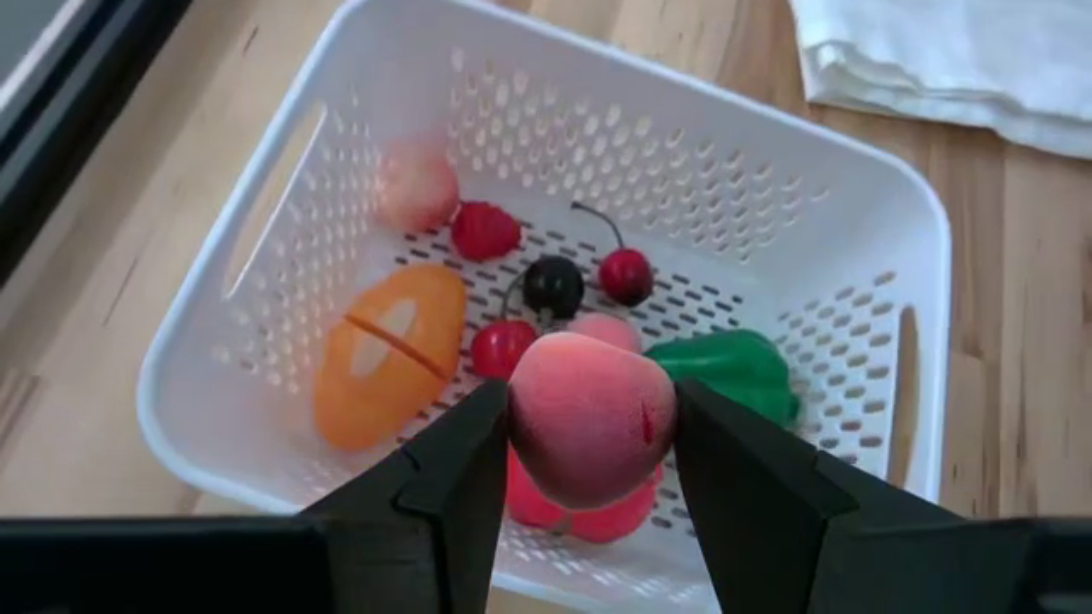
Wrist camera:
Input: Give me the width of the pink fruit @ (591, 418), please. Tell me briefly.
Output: Approximately 29 mm.
